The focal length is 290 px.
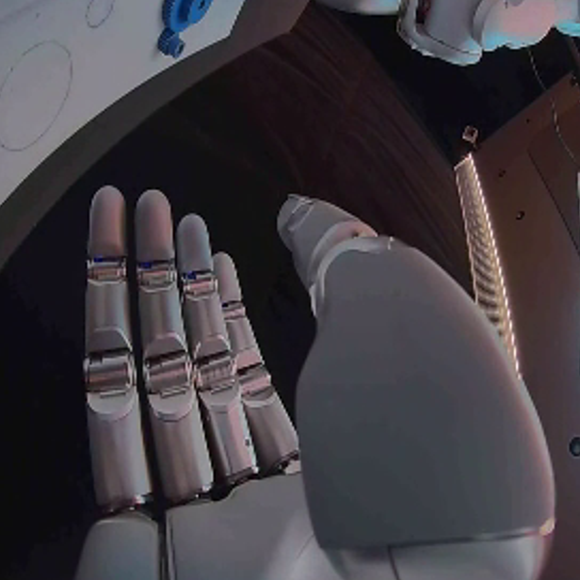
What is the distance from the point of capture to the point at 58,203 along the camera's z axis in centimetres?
23.4

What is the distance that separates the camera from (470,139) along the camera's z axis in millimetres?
2382

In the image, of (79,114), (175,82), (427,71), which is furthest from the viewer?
(427,71)

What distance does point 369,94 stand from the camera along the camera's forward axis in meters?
1.779

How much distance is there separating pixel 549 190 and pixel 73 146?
7.795 ft

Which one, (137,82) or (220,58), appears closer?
(137,82)

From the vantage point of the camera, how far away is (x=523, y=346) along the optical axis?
1264mm

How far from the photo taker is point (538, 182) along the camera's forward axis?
155.1 cm

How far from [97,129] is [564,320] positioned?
6.136ft

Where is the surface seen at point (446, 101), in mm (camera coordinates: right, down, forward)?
(1479, -1481, 2295)

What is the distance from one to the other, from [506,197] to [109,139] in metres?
2.469

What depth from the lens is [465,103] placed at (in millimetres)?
2217

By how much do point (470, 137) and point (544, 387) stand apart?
7.057 feet

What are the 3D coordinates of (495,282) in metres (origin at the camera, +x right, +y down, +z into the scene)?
(1.352, -0.052, 1.594)

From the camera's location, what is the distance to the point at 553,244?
4.267 ft

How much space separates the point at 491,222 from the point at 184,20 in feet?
7.718

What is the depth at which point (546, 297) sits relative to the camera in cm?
123.8

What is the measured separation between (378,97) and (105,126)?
81.90 inches

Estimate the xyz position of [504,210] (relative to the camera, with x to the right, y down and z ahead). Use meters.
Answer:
(1.624, -0.511, 1.788)

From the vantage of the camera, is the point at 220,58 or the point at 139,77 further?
the point at 220,58

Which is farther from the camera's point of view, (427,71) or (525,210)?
(427,71)

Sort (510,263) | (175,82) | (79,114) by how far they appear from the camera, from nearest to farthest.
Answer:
(79,114) → (175,82) → (510,263)

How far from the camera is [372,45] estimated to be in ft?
7.477
